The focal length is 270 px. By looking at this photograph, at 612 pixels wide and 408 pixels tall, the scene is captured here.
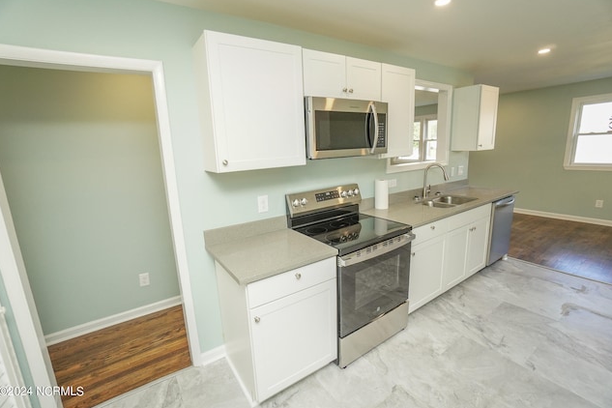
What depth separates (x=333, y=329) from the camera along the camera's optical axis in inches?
71.0

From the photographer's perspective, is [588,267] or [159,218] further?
[588,267]

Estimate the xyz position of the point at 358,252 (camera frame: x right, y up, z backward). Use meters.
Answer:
(0.33, -0.31, -1.75)

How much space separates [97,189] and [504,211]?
417 cm

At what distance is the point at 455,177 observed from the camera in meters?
3.70

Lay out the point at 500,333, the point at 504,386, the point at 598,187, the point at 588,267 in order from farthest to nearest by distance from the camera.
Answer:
the point at 598,187 > the point at 588,267 > the point at 500,333 > the point at 504,386

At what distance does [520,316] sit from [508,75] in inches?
133

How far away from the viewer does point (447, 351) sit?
2.03 metres

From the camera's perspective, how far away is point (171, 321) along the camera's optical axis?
8.27ft

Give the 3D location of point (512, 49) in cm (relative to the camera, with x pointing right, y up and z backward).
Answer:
(209, 156, -275)

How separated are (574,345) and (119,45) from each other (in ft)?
12.0

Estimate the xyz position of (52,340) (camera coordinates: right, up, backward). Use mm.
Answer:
(-2101, -1135, -2273)

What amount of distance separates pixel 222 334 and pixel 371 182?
1.89m

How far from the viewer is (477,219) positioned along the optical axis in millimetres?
2844

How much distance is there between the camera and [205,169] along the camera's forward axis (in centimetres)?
182

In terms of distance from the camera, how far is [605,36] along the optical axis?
2.47m

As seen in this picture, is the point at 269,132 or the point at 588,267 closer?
the point at 269,132

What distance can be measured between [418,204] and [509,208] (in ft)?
4.25

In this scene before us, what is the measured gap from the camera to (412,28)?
2.15 meters

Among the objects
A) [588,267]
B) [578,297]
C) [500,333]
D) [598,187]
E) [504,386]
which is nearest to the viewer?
[504,386]

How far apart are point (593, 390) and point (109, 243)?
143 inches

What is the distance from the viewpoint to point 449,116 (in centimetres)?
337

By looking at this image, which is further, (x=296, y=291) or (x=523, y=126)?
(x=523, y=126)
